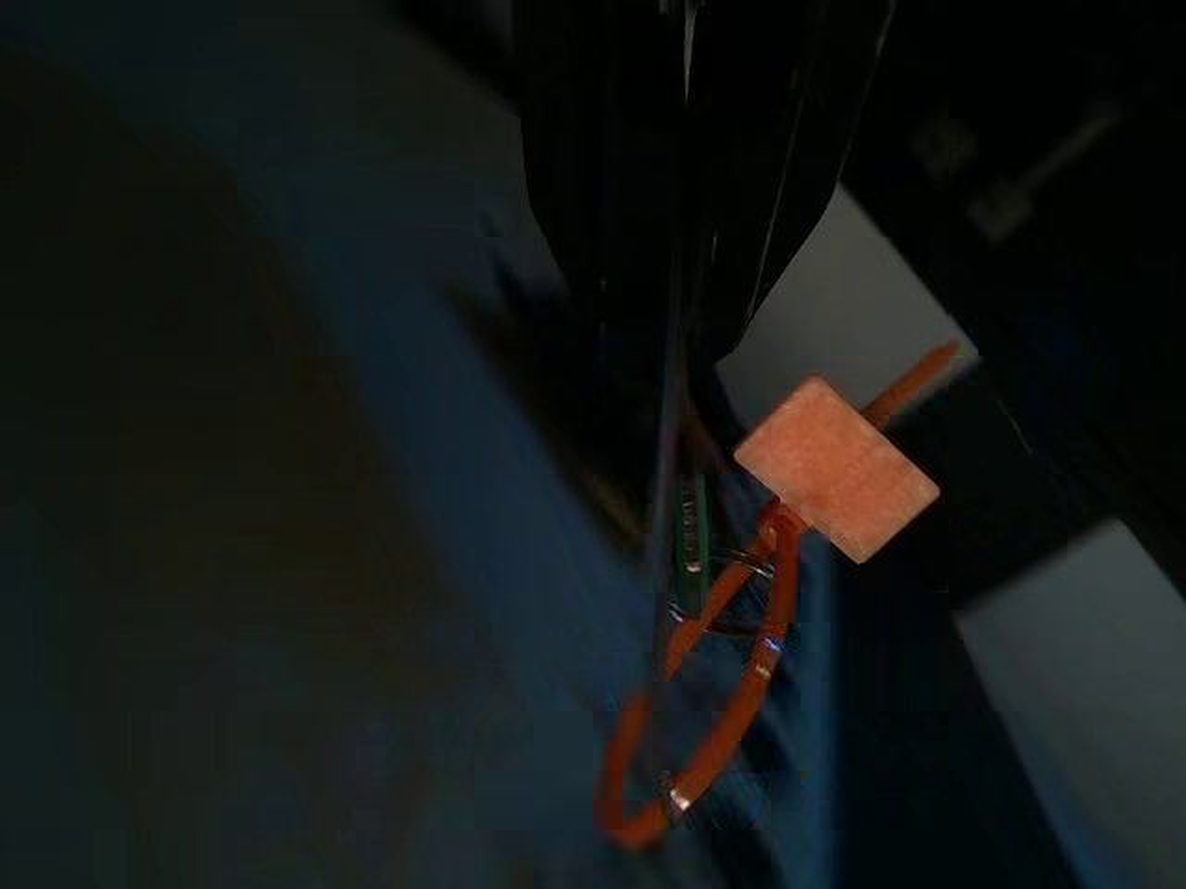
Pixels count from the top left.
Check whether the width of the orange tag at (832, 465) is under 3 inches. Yep
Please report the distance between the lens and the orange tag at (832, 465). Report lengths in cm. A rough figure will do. Estimated at 19 centimetres.
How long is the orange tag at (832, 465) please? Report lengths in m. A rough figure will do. Looks like 0.04 metres.
